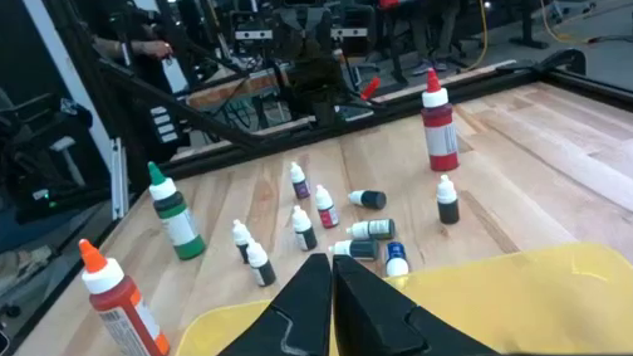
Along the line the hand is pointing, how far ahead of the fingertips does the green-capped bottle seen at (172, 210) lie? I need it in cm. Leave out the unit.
33.0
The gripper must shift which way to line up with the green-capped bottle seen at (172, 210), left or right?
left
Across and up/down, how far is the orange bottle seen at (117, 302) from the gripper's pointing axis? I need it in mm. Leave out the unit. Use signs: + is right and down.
(-147, 121)
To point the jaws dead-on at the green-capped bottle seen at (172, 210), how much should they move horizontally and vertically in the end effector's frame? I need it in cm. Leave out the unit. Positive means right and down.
(-15.1, 11.0)
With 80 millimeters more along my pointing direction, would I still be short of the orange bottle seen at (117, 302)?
Yes
